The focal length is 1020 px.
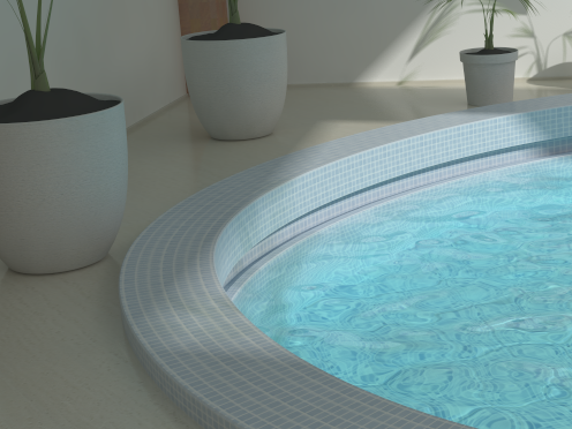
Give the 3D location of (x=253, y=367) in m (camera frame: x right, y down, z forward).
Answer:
(-0.09, 0.44, 3.02)

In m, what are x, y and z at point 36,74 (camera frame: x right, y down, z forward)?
(-0.99, -0.56, 4.19)

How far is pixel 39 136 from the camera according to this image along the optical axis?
12.9 ft

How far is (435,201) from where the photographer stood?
5739 mm

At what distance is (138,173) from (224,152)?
1.92 ft

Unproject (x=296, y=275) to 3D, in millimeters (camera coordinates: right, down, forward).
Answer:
(53, 277, 4750)

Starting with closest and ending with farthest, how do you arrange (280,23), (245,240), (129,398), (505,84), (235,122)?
1. (129,398)
2. (245,240)
3. (235,122)
4. (505,84)
5. (280,23)

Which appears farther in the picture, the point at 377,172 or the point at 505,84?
the point at 505,84

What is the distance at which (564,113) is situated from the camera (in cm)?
642

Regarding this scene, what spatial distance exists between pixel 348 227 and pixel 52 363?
231 centimetres

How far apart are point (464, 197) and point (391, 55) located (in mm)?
2604

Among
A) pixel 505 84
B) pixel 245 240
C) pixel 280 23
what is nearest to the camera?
pixel 245 240

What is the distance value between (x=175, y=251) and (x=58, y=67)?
226 centimetres

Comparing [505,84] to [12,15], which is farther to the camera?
[505,84]

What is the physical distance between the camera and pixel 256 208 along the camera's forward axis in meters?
4.79

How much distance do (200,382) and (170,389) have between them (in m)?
0.13

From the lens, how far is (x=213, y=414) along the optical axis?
2788 millimetres

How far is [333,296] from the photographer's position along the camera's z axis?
4.44m

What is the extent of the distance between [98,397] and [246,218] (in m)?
1.69

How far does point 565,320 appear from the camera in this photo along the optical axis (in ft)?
13.0

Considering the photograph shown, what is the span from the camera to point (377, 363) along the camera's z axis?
3757mm

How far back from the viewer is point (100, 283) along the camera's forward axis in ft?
13.4

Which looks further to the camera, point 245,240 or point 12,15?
point 12,15
